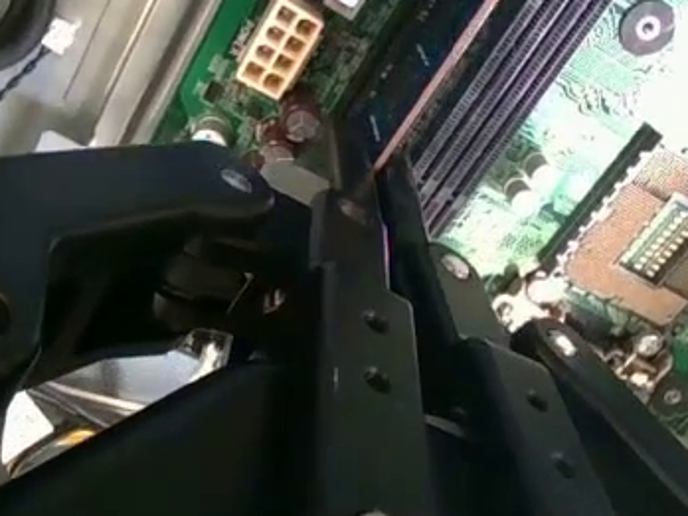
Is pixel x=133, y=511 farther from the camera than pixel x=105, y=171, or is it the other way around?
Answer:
pixel x=105, y=171
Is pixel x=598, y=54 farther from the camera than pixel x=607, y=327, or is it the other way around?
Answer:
pixel x=607, y=327
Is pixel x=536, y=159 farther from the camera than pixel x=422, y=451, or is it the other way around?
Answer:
pixel x=536, y=159
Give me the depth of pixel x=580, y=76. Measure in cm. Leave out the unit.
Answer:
17
